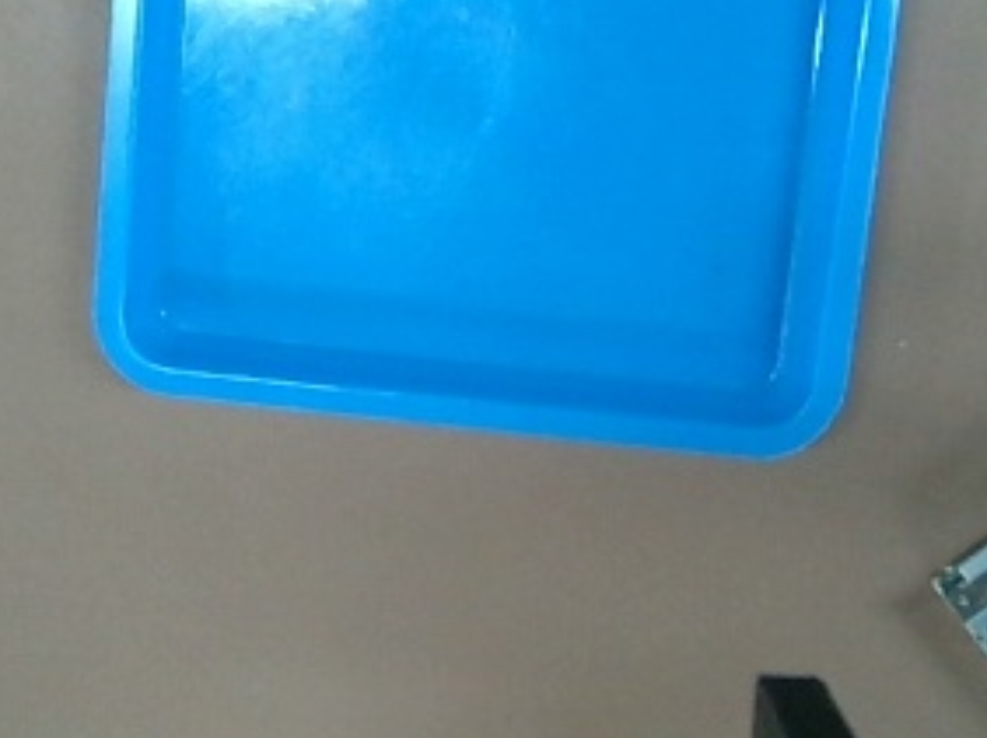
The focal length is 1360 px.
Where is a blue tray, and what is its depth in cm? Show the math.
Pixel: (502, 103)
Edge pixels: (111, 80), (877, 159)
Apparent span = √((877 − 111)² + (159 − 80)²) = 770 px
True span ≈ 33.4 cm
Distance = focal length × true span / apparent span = 1360 × 33.4 / 770 = 59.0 cm
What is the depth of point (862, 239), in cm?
58.6
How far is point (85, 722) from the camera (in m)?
0.659
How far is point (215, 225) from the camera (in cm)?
62.4
